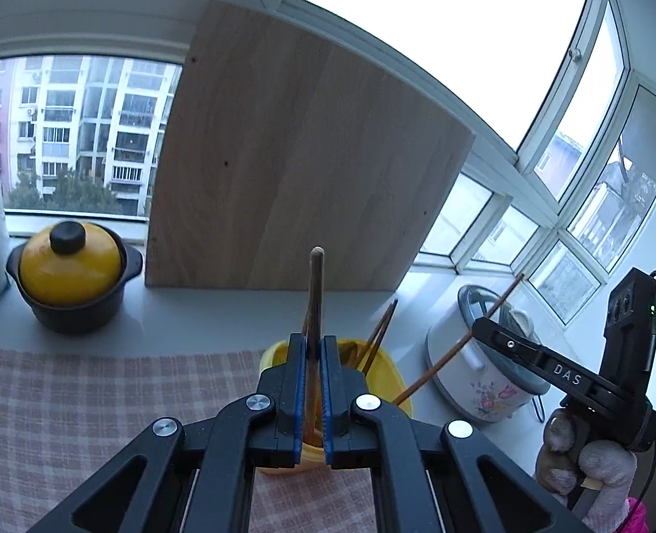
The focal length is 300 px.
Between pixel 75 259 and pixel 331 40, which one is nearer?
pixel 75 259

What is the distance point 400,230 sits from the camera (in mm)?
592

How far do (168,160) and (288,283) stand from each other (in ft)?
0.980

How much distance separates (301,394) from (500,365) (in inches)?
16.84

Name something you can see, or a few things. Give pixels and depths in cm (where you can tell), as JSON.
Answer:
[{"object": "checked cloth", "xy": [67, 413]}, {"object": "yellow utensil cup", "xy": [390, 374], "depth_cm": 29.8}, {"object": "brown chopstick", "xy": [315, 292]}, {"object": "large wooden board", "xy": [290, 166], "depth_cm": 40.2}, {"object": "yellow-lidded pot", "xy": [70, 267], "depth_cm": 24.3}]

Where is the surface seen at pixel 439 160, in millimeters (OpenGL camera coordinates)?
(217, 205, -527)

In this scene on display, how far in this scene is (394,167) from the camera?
48.7 centimetres

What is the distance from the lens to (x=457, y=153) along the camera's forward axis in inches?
21.30

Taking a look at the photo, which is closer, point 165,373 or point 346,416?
point 346,416

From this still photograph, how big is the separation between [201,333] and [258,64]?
36.4cm

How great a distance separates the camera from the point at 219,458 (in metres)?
0.055

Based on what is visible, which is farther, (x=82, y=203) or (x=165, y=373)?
(x=82, y=203)

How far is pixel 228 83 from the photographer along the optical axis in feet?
0.959

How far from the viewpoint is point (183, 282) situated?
42.6cm

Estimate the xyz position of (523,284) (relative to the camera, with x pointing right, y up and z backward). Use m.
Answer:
(1.089, -0.096, -1.405)

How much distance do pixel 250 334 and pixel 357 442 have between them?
0.382 metres

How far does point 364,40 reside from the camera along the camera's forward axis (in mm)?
389

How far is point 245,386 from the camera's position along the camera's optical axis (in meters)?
0.353
